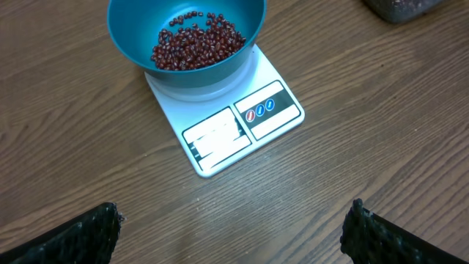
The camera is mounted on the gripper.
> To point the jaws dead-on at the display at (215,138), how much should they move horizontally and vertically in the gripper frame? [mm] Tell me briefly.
The gripper should go 24 millimeters left and 60 millimeters down.
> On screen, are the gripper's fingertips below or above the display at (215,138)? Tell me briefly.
The gripper's fingertips appear below the display at (215,138) in the camera image.
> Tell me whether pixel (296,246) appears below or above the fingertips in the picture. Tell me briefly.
In the picture, pixel (296,246) is below the fingertips.
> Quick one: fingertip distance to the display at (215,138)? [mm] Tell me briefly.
About 194 millimeters from the display at (215,138).
